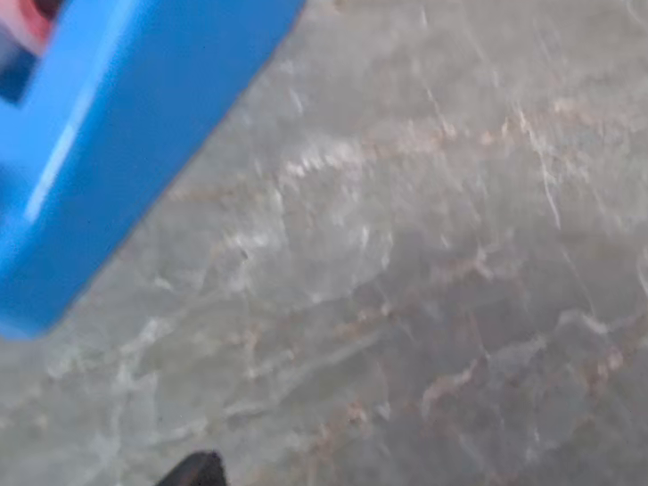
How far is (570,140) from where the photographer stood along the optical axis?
0.508 feet

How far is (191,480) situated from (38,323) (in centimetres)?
7.6

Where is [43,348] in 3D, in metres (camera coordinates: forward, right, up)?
(0.166, -0.062, -0.021)

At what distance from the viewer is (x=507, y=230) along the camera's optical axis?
15.1cm

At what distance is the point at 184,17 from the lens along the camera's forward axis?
5.69 inches

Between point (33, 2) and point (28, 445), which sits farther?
point (28, 445)

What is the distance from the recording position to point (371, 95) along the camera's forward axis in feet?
0.555

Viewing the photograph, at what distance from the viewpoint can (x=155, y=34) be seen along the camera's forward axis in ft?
0.463

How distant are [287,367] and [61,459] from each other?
5.0cm

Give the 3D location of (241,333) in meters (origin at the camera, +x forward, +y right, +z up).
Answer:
(0.157, -0.017, -0.019)

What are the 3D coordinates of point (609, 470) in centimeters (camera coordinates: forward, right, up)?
(13.2, 6.5, -4.8)

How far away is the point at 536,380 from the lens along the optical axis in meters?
0.140

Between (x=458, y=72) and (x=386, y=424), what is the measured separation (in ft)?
0.295

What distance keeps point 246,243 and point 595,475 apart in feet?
0.322

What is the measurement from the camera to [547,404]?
13.8 cm

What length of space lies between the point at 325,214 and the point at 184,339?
1.66 inches

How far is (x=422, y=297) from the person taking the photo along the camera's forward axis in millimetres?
151

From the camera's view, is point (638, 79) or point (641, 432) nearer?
point (641, 432)

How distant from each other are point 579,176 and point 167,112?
10.5cm

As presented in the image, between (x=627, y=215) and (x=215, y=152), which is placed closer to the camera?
(x=627, y=215)

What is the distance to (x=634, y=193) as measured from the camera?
0.482 feet
